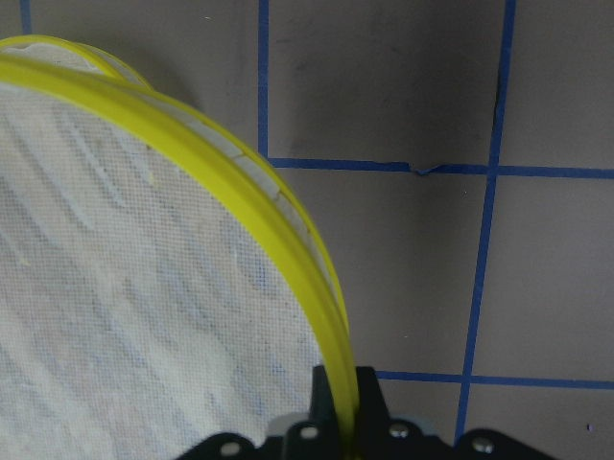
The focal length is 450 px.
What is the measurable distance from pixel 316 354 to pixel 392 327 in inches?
14.65

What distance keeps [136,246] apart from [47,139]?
4.5cm

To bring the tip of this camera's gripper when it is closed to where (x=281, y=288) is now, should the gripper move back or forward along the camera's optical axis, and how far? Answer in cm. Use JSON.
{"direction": "back", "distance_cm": 1.8}

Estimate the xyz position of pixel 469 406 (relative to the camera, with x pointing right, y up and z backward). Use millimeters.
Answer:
(188, -204, -518)

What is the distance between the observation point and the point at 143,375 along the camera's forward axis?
0.173 metres

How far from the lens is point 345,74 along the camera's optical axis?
1.448ft

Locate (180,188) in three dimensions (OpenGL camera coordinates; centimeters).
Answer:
(-4.1, 1.4, -14.3)

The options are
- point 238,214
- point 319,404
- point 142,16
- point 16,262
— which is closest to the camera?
point 238,214

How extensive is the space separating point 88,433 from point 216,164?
145 millimetres

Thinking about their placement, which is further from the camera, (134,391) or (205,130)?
(134,391)

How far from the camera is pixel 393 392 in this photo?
0.518m

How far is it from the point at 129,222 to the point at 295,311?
0.217ft

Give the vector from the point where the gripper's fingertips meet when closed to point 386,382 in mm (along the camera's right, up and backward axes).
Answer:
(78, -118, -356)

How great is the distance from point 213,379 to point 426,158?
35.5 cm

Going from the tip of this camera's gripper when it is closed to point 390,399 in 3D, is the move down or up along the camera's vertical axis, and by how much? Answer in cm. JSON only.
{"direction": "down", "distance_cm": 13.8}

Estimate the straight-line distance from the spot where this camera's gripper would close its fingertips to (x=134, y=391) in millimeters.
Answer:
82

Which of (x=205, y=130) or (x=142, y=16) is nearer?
(x=205, y=130)

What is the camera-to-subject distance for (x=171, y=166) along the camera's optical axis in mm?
140

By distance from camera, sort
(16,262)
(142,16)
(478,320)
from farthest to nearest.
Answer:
1. (478,320)
2. (142,16)
3. (16,262)

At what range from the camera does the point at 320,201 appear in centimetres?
47.1

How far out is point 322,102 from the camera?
1.471 ft

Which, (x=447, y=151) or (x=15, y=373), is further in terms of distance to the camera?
(x=447, y=151)

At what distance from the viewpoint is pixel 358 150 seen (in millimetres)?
458

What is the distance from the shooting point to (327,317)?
11.2 cm

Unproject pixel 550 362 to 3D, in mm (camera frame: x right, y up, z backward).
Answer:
(273, -148, -502)

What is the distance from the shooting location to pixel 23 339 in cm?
17.2

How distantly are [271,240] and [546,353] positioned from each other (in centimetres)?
49.9
